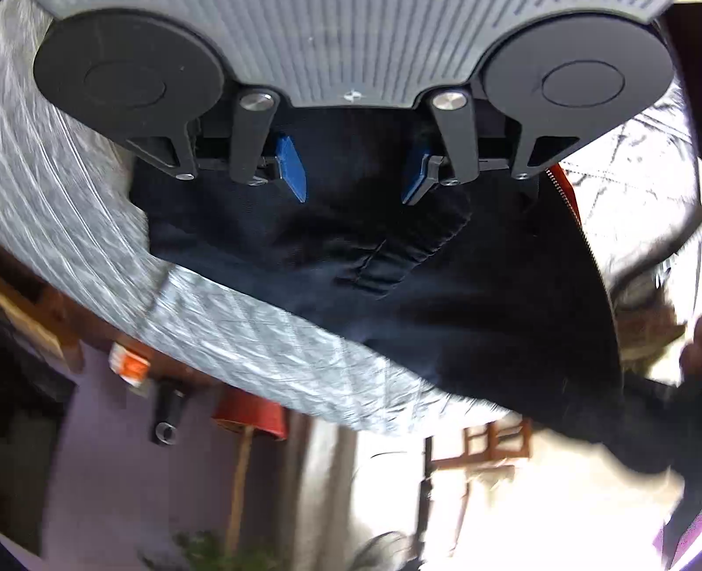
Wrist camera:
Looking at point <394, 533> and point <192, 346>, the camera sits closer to point <192, 346>.
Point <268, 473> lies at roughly 106.0 cm from the camera.
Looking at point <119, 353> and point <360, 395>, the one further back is point <119, 353>.
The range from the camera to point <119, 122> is 5.5 cm.
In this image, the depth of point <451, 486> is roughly 123.9 cm.
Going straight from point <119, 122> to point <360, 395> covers 39.1 cm.
